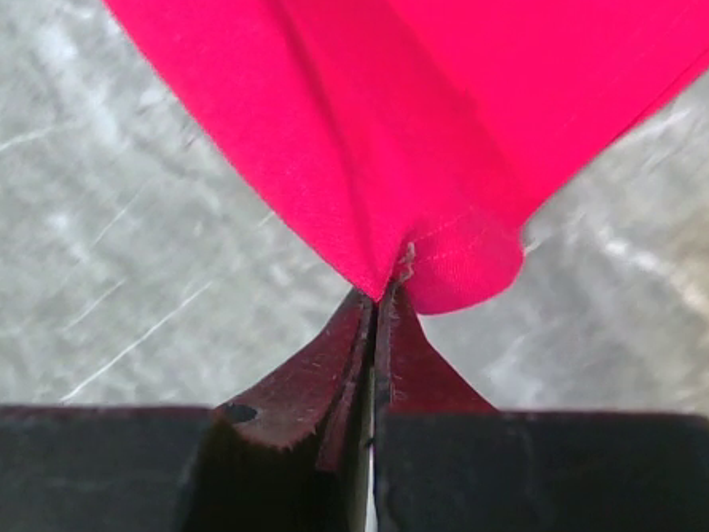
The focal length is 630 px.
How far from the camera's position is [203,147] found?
0.782 ft

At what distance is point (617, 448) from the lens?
3.2 cm

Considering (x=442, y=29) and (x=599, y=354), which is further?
(x=599, y=354)

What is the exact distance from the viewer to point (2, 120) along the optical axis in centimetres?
24.8

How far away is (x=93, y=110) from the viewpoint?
0.24 m

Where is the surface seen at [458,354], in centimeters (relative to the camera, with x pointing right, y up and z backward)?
(4.1, -3.4, -24.6)

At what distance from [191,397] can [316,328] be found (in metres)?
0.06

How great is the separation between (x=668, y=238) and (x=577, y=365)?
5.9cm

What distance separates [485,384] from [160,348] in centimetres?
13.3

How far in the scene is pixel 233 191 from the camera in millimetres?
241

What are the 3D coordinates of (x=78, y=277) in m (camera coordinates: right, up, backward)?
(-0.111, -0.004, -0.263)

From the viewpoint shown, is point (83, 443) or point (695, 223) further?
point (695, 223)

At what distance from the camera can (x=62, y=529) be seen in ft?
0.11

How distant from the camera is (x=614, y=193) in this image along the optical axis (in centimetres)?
21.8

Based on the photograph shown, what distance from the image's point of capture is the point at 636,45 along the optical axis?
201 mm

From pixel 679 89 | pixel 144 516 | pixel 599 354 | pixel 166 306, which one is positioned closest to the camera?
pixel 144 516

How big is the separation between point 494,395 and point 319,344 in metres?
0.16

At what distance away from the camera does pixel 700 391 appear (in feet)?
0.77

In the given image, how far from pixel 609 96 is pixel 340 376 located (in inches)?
6.48

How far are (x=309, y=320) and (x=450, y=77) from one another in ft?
0.35

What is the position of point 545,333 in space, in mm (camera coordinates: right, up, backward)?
(73, -26, -237)

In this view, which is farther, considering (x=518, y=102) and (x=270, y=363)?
(x=270, y=363)

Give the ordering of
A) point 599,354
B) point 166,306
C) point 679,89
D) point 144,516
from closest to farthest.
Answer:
point 144,516 → point 679,89 → point 599,354 → point 166,306
